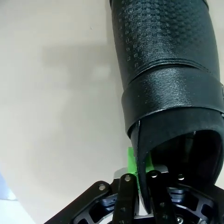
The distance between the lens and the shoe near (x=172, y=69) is 0.092 meters.
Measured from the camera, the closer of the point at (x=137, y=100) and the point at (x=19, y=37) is the point at (x=137, y=100).
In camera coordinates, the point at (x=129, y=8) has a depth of 0.104 meters.
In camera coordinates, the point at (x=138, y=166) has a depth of 0.097 meters.
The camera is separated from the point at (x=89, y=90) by 0.171 meters.
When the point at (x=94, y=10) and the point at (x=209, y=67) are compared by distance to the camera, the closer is the point at (x=209, y=67).
